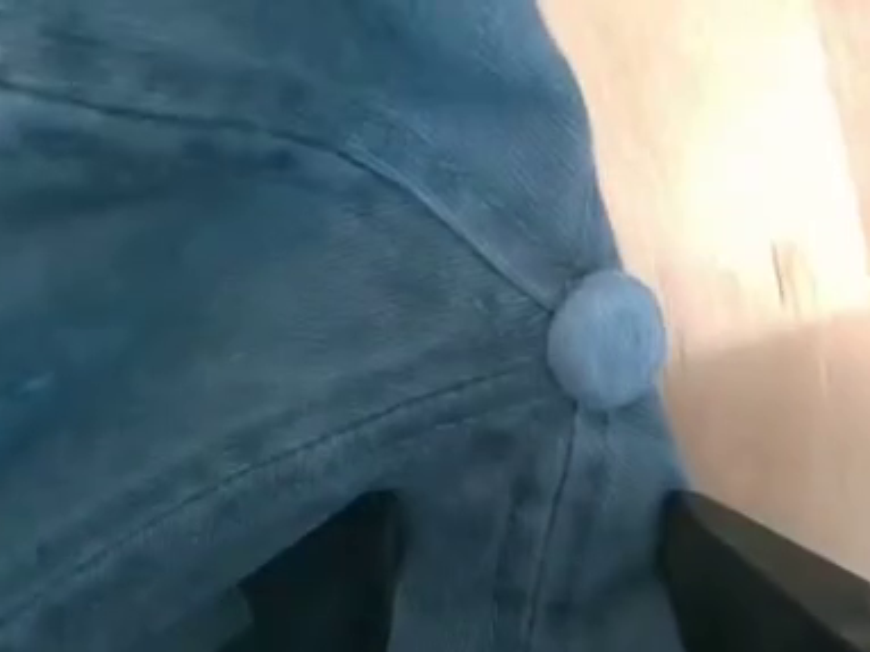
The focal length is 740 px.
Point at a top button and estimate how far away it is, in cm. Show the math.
Position in the image: (605, 341)
Edges: (585, 277), (625, 405)
Size in pixels = √((625 - 585)² + (405 - 277)²) = 134 px
Real size ≈ 1.8 cm
Distance = focal length × real size / size in pixels = 740 × 1.8 / 134 = 9.9 cm
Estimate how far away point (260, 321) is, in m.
0.100
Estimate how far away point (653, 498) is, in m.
0.100
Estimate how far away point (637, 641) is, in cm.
9.8
